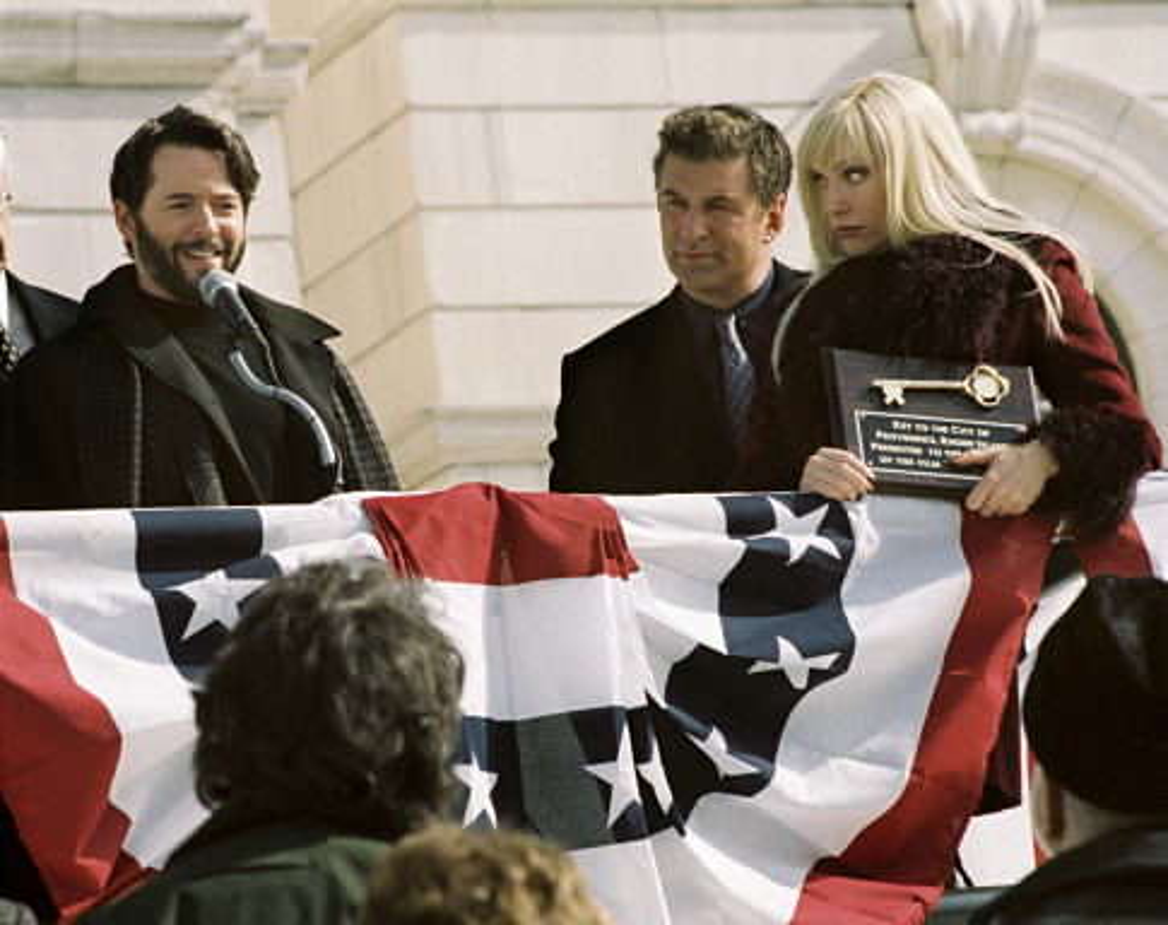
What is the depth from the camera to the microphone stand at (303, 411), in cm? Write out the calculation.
Edge pixels: (233, 349), (344, 483)
True size parallel to the image plane ≈ 34.5 cm
Apparent size = sqrt((344 - 233)^2 + (483 - 349)^2) = 174 px
Focal length ≈ 6220 px
Distance = focal length * true size / apparent size = 6220 * 34.5 / 174 = 1233.3 cm
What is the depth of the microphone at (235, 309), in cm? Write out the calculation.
Edge pixels: (217, 269), (254, 344)
True size parallel to the image plane ≈ 16.9 cm
Apparent size = sqrt((254 - 217)^2 + (344 - 269)^2) = 84 px
Distance = focal length * true size / apparent size = 6220 * 16.9 / 84 = 1251.4 cm
